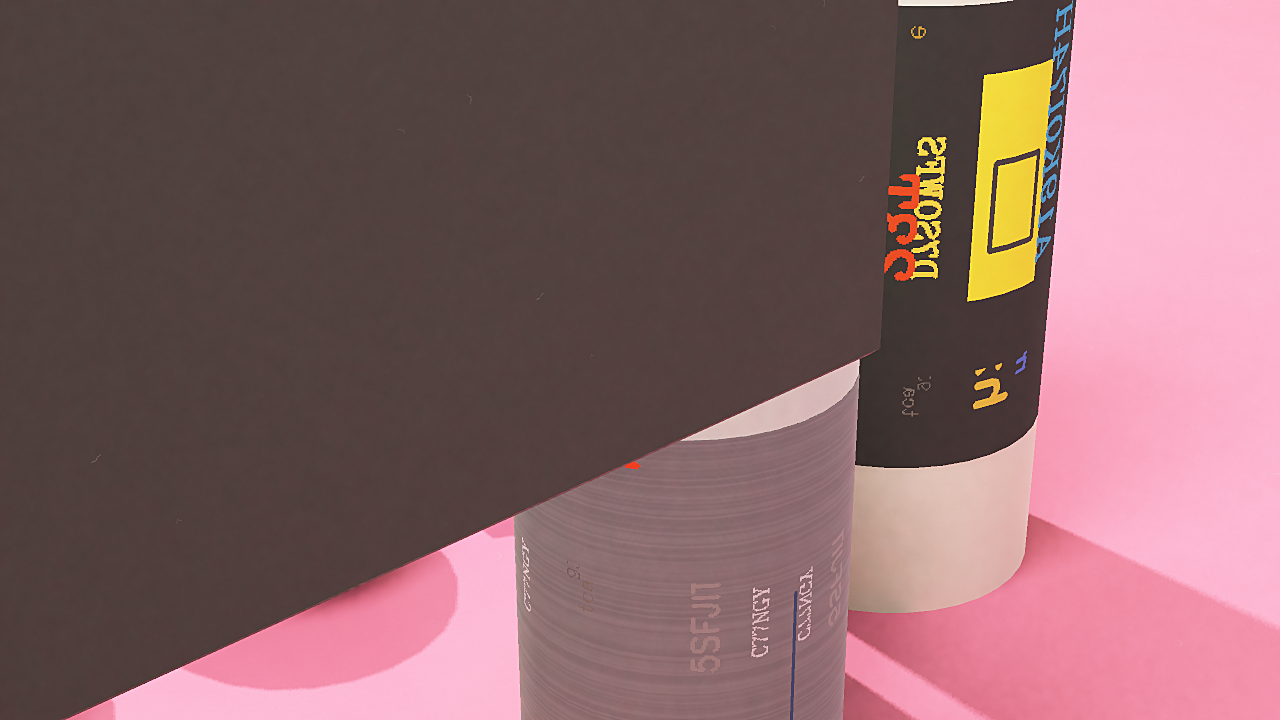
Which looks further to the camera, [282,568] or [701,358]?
[701,358]

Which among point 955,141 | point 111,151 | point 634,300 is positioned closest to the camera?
point 111,151

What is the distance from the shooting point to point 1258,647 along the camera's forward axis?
45.6 cm

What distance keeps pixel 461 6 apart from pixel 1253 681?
1.010 feet

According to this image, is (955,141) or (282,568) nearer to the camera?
(282,568)

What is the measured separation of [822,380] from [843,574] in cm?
4.3

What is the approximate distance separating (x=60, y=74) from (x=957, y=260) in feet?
0.935

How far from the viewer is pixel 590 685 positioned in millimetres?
329

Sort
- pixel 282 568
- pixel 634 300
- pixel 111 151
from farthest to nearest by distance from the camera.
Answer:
1. pixel 634 300
2. pixel 282 568
3. pixel 111 151

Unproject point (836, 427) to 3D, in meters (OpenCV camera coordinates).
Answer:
(0.032, 0.011, 0.317)

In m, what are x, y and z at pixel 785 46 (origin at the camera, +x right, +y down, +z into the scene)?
(0.018, -0.039, 0.242)

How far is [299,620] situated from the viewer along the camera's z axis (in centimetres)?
46.8

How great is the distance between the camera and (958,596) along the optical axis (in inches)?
18.57

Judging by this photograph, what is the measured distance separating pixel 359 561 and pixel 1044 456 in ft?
1.165

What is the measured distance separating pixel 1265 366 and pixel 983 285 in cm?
19.6

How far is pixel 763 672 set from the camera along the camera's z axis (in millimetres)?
326

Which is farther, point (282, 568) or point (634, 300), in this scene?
point (634, 300)

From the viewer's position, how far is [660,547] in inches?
12.30

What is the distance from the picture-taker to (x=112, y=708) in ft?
1.429

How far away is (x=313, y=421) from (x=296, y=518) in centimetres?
1.1

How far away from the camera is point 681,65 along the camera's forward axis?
230mm

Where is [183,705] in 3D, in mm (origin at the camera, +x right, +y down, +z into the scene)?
(-103, 78, 436)

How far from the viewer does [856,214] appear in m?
0.263
